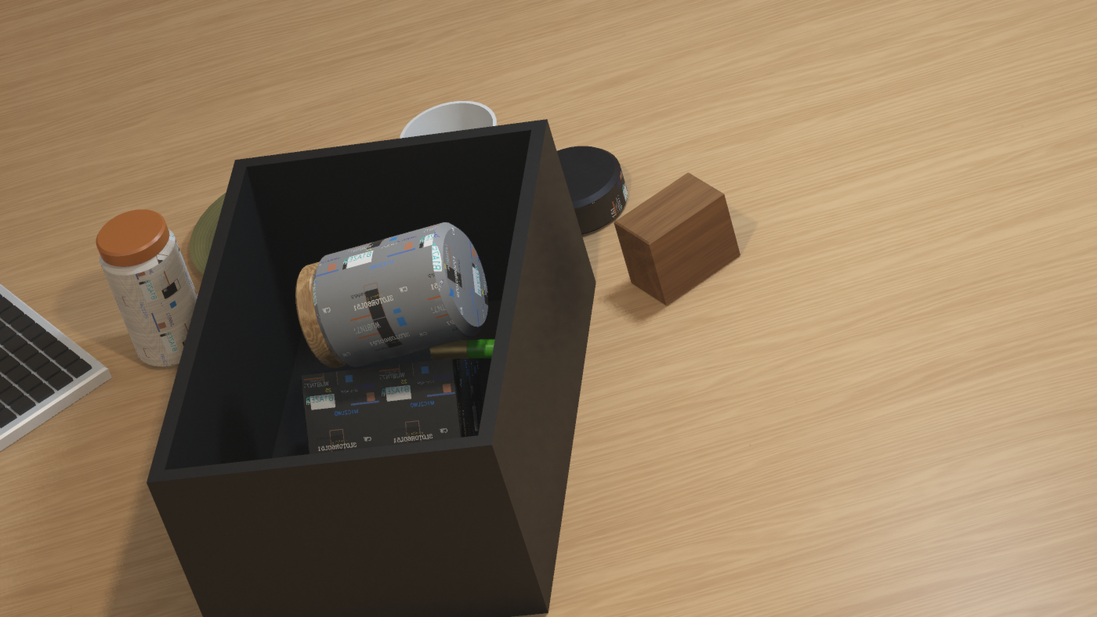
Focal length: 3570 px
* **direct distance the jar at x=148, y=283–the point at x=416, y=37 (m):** 0.47
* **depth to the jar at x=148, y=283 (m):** 2.91
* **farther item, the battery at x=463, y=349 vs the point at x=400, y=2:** point at x=400, y=2
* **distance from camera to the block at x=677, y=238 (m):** 2.85
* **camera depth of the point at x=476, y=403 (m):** 2.78
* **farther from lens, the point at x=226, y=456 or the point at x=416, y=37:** point at x=416, y=37
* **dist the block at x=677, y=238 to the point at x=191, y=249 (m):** 0.46
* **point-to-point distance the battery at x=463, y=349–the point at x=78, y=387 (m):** 0.41
